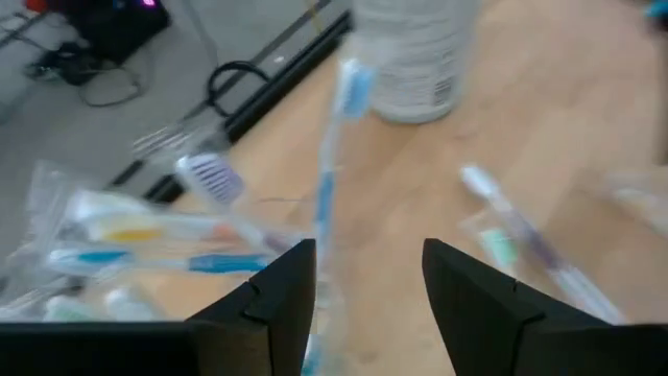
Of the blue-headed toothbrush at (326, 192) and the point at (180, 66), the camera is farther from the point at (180, 66).
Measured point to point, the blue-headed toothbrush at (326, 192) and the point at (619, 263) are 22.6 cm apart.
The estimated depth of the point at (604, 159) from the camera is 29.1 cm.
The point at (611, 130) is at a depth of 30.3 cm.
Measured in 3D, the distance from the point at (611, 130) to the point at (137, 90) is 210.8 cm.
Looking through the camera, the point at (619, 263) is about 24.9 cm away.
